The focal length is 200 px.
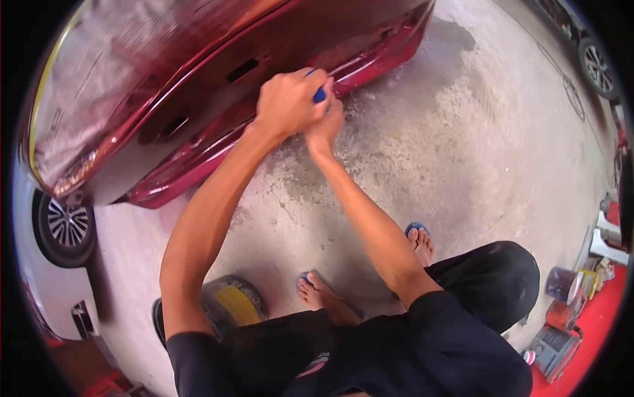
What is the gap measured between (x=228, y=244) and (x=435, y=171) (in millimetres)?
777

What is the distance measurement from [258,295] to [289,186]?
40.0 centimetres

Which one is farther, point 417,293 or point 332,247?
point 332,247

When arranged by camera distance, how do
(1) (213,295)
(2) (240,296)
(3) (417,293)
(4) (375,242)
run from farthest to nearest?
(2) (240,296), (1) (213,295), (4) (375,242), (3) (417,293)

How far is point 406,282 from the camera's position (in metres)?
0.28

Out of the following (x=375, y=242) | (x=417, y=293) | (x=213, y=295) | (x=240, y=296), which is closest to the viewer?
(x=417, y=293)

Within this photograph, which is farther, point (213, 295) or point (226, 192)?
point (213, 295)

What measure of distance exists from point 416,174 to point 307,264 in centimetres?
46.2

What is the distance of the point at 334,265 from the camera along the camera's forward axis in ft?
2.11

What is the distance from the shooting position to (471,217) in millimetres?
590

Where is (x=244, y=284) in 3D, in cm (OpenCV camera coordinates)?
(-27.5, 28.7, 63.8)

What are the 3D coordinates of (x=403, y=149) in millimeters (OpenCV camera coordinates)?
(264, -173, 615)

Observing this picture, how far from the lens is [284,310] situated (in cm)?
66.6

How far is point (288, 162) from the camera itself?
664 millimetres

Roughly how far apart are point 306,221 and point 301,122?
0.42m

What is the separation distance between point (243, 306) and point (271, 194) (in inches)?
14.73

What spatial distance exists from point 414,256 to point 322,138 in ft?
0.84

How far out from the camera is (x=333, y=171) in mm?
351

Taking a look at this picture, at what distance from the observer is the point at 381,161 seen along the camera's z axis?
2.045ft

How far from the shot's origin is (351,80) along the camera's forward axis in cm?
42.8

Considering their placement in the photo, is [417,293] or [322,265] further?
[322,265]

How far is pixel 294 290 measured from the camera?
66.5 centimetres

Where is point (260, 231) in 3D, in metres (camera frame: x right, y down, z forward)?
(-0.213, 0.100, 0.674)
